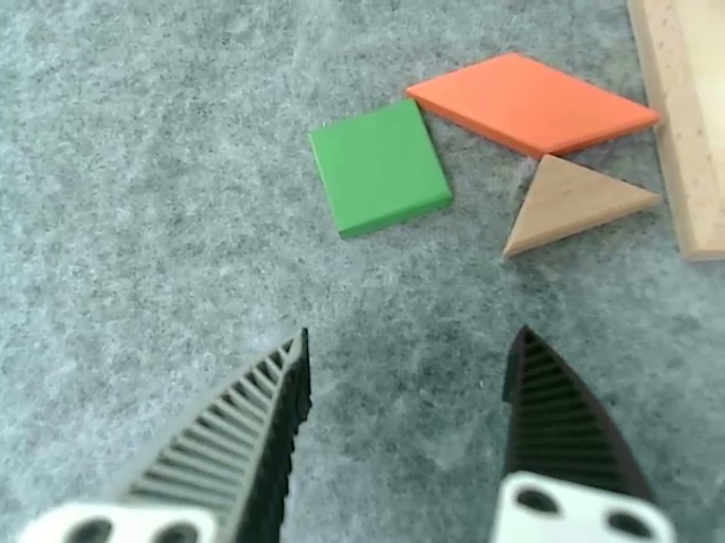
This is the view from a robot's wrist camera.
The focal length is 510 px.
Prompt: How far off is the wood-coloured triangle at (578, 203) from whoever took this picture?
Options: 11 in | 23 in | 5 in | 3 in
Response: 5 in

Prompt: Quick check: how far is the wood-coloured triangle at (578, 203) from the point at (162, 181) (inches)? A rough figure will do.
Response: 5 in

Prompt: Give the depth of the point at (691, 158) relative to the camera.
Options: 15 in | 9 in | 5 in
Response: 5 in

